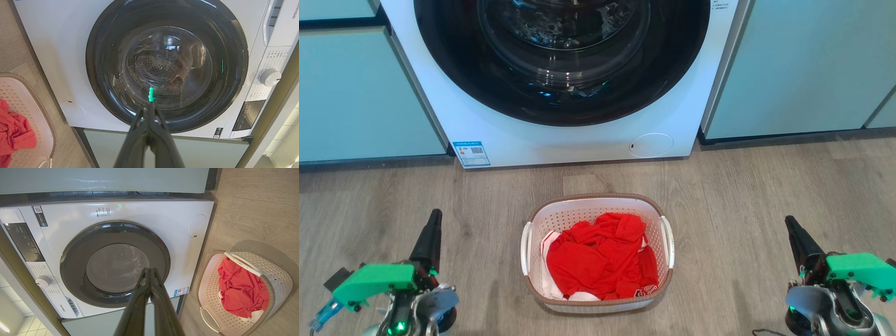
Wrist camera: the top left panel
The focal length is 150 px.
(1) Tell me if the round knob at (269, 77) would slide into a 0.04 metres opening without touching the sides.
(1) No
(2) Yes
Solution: (1)
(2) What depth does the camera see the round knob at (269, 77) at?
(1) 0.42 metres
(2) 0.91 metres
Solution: (1)
